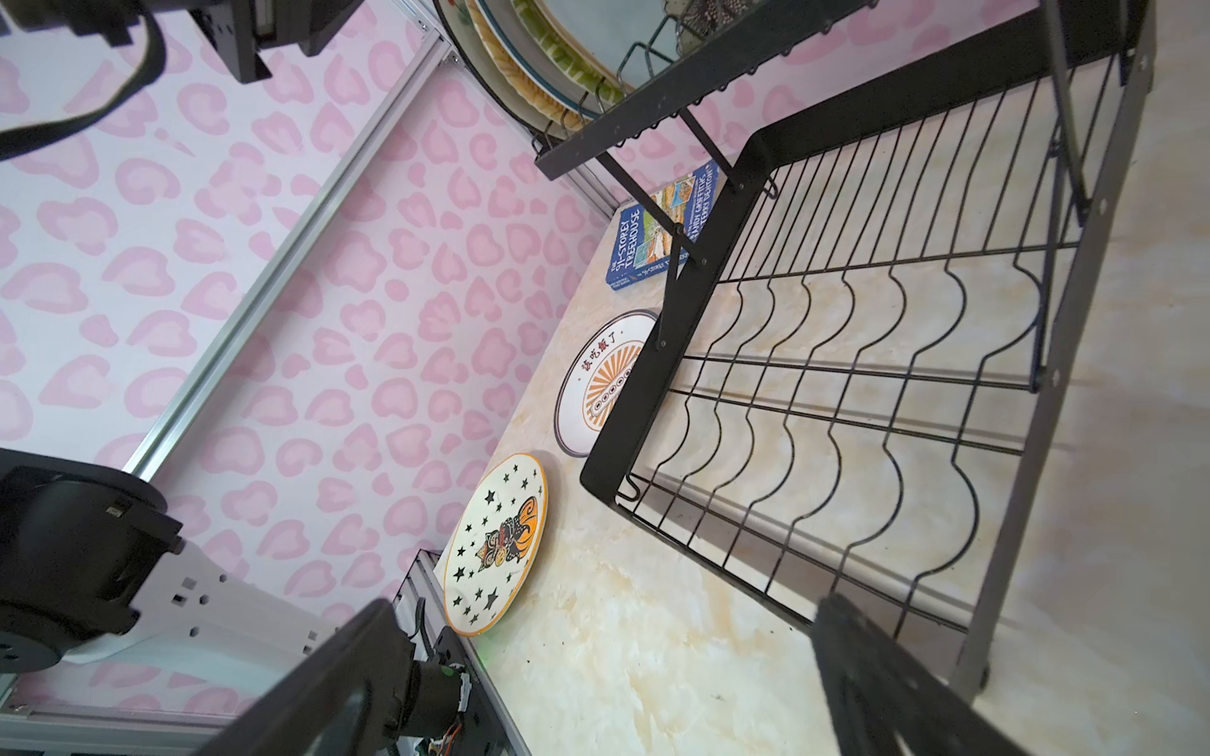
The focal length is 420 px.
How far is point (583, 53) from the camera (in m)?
0.22
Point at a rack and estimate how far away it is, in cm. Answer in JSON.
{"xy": [829, 429], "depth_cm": 30.2}
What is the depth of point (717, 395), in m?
0.41
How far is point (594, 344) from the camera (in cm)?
61.8
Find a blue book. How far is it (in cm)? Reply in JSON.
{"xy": [687, 198], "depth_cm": 60.1}
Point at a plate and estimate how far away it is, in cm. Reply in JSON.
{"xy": [599, 373], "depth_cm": 59.2}
